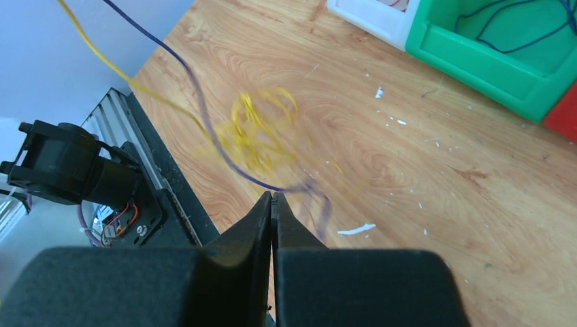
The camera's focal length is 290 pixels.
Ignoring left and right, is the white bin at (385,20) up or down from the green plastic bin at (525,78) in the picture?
up
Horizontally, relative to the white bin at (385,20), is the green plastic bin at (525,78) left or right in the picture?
right
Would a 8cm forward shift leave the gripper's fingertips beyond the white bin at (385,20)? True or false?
false
